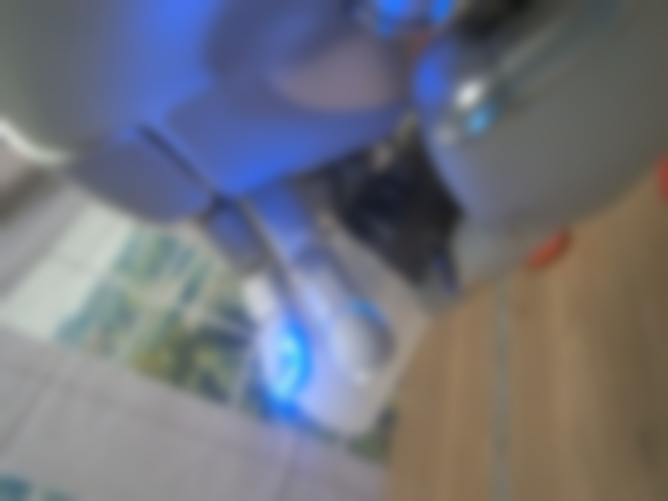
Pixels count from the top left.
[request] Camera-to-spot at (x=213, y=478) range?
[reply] 42.3 centimeters
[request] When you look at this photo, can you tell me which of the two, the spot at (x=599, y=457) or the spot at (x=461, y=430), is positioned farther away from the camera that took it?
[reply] the spot at (x=461, y=430)
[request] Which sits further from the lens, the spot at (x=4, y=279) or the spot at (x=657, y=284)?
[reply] the spot at (x=4, y=279)
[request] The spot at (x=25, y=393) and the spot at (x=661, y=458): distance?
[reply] 65.3 centimeters
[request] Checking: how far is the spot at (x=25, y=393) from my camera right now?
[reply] 40.4 centimeters
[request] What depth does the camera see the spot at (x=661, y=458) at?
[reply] 21.0 centimeters
